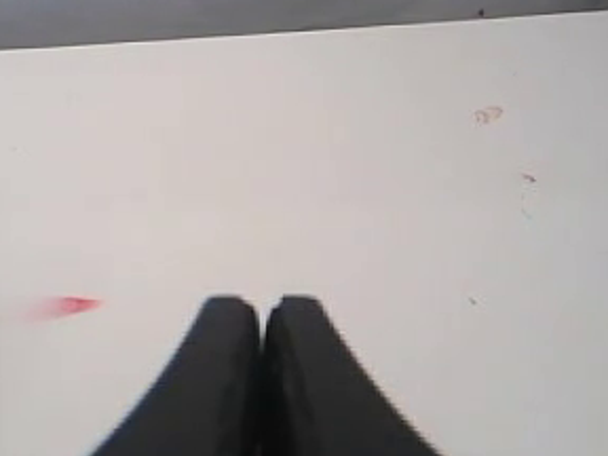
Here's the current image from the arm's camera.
Compared with the point at (72, 448), the point at (349, 66) is farther from the lens by 247 millimeters.
The range from the camera to the point at (524, 419) is 390 millimeters.
The photo places the point at (45, 62) at a depth of 684 millimeters.
Seen from the camera, of the point at (89, 98) and the point at (552, 393) the further one is the point at (89, 98).
Measured from the camera, the point at (254, 9) is 978 millimeters away.
